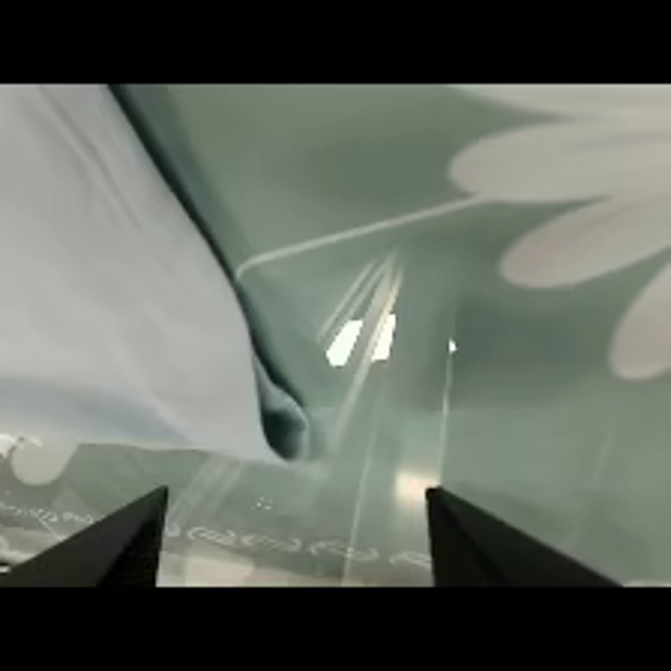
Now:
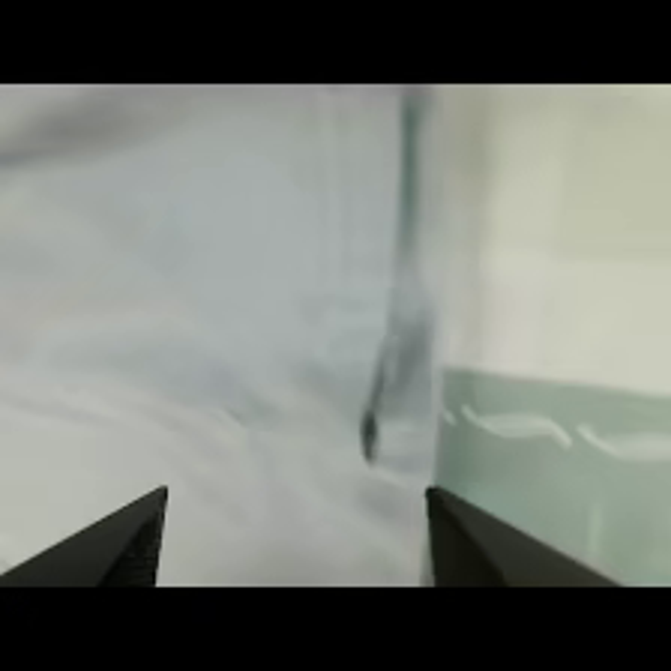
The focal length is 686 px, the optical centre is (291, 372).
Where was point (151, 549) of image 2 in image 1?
on the gripper
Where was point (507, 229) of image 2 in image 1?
out of view
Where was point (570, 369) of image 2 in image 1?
out of view
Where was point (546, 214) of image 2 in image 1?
out of view
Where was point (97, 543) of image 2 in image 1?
on the gripper
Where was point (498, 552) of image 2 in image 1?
on the gripper
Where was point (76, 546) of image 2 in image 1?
on the gripper
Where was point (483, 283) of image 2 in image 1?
out of view
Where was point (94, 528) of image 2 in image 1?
on the gripper
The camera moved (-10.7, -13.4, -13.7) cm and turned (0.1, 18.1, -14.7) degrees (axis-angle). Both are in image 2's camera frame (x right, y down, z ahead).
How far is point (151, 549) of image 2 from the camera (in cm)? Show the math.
Match in image 1: it moves with the camera, so can't triangulate
Depth ≈ 17.8 cm
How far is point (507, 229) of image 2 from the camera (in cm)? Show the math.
Match in image 1: out of view, so can't triangulate
Depth ≈ 19.6 cm
